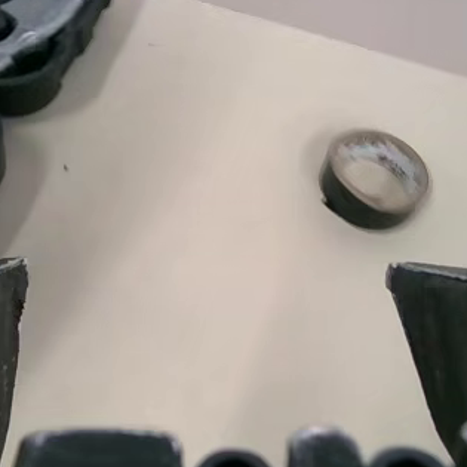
What's the tape roll located at [374, 178]'s width? [mm]
=> 50 millimeters.
Depth reading at the tape roll located at [374, 178]? [mm]
=> 289 millimeters.
